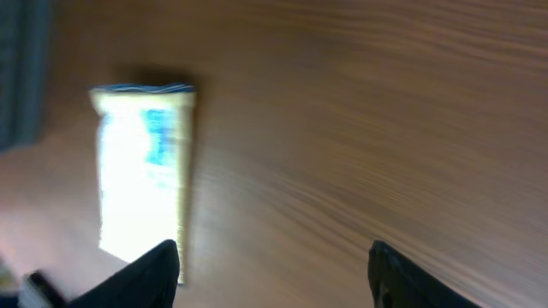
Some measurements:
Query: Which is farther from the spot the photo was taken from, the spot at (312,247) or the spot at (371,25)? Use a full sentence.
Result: Of the spot at (312,247) and the spot at (371,25), the one sitting further away is the spot at (312,247).
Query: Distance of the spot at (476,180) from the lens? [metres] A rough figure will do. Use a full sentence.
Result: In this image, the depth of the spot at (476,180) is roughly 0.19 m.
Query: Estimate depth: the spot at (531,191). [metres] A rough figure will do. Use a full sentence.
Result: Along the camera's viewing axis, the spot at (531,191) is 0.18 m out.
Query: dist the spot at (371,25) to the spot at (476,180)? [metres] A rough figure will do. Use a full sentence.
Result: Measured in 3D, the distance from the spot at (371,25) to the spot at (476,180) is 0.14 m.
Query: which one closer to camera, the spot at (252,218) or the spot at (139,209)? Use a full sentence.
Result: Comparing the spot at (252,218) and the spot at (139,209), the smaller distance from the camera belongs to the spot at (252,218).
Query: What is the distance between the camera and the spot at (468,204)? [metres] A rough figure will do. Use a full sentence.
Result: Relative to the camera, the spot at (468,204) sits at a depth of 0.19 m.
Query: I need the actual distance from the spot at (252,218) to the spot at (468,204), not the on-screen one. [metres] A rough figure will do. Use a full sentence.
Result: The spot at (468,204) lies at a distance from the spot at (252,218) of about 0.18 m.
